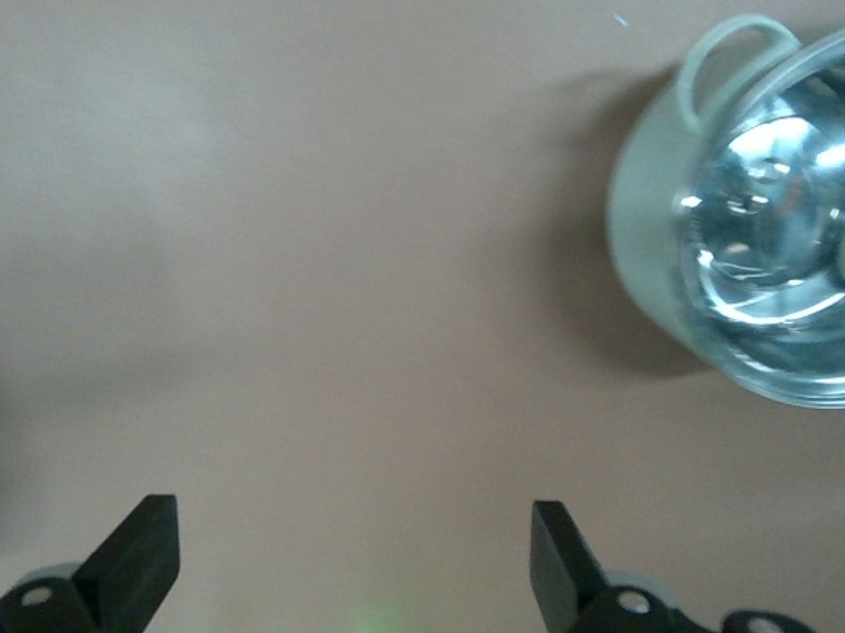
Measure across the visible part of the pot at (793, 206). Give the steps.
Actual size ≈ 23.4 cm
Opposite edges: (745, 16), (745, 386)
Apparent size = 386 - 16 = 370 px
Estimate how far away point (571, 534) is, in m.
0.130
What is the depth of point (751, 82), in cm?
34.9
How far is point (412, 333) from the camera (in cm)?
53.6
